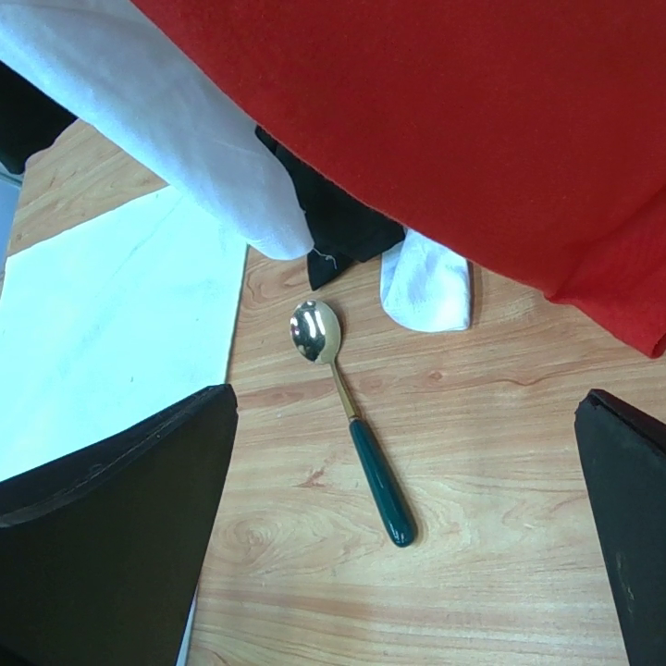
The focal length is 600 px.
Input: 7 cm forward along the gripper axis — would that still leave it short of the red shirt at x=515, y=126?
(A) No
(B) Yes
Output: B
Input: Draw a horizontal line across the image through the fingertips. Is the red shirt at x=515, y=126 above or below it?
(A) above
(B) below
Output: A
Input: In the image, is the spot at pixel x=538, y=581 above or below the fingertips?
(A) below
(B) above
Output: A
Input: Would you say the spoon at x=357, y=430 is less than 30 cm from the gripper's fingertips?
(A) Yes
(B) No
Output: A
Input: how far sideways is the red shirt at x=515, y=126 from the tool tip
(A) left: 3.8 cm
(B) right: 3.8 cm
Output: B
